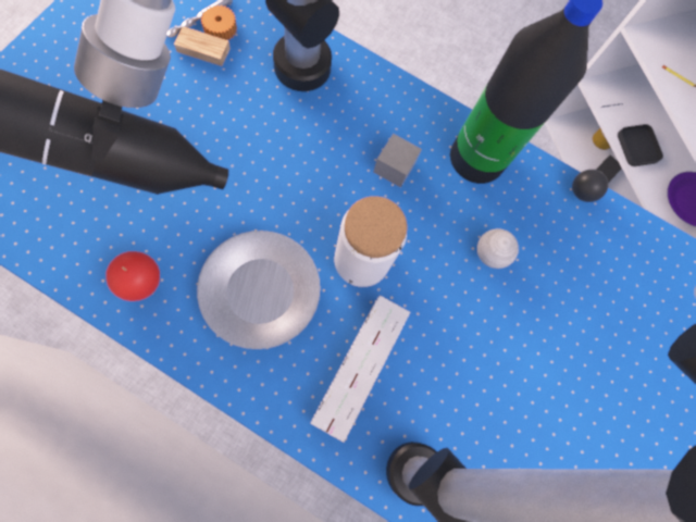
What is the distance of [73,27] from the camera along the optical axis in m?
0.775

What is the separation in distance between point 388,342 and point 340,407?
0.331 feet

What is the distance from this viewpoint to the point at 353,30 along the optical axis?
6.238 feet

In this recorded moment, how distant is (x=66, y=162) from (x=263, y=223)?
252mm

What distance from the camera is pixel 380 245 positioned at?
563 mm

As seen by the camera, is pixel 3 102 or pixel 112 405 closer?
pixel 3 102

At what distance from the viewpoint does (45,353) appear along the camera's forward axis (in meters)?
1.255

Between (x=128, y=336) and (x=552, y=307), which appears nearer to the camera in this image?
(x=128, y=336)

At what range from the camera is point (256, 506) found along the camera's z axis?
3.626ft

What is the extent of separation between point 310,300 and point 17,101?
0.395 meters

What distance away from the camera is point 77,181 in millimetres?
706

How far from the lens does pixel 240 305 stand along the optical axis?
0.674 m

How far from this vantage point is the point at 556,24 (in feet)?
1.644

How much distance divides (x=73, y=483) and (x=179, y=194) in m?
0.397

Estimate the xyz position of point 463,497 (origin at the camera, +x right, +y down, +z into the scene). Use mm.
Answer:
(93, 189, 402)

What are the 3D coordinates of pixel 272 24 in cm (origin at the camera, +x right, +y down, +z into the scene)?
(-12.2, -38.1, 80.9)

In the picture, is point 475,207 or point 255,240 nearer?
point 255,240
